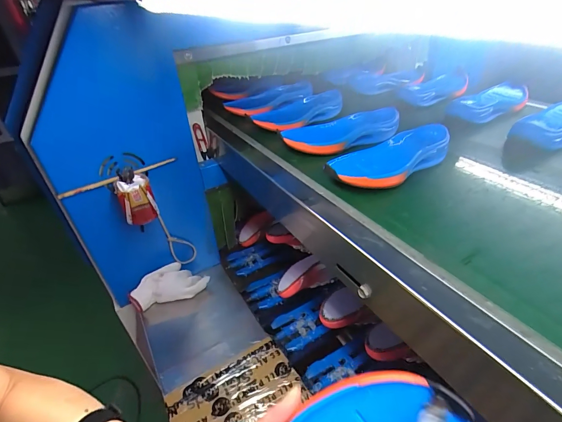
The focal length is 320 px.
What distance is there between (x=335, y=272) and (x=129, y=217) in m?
0.499

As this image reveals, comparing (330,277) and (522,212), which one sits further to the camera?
(330,277)

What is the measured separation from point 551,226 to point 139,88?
25.88 inches

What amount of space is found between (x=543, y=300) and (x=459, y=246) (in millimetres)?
93

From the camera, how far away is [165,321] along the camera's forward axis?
0.801 metres

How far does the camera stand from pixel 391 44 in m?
0.849

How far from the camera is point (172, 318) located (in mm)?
802

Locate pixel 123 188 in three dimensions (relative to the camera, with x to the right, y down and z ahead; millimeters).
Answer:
(-302, -43, 602)

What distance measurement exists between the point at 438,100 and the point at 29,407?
898 mm

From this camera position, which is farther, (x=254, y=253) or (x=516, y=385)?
(x=254, y=253)

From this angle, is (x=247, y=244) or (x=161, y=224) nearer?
(x=161, y=224)

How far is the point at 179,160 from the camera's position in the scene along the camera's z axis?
681 mm

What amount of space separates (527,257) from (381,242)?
6.24 inches

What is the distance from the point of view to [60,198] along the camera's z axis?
0.607m

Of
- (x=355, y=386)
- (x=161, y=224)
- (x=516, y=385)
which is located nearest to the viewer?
(x=355, y=386)

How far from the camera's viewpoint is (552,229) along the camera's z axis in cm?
39.1

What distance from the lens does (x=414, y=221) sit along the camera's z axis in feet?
1.375

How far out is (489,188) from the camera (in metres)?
0.463

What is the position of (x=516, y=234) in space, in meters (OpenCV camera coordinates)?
(0.285, 0.028, 0.385)

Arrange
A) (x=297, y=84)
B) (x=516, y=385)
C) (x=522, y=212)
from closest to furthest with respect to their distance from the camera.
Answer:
(x=522, y=212) < (x=516, y=385) < (x=297, y=84)

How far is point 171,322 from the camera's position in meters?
0.800

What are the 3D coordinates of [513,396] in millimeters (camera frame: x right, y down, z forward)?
(396, 317, 536)

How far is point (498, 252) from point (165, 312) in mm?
727
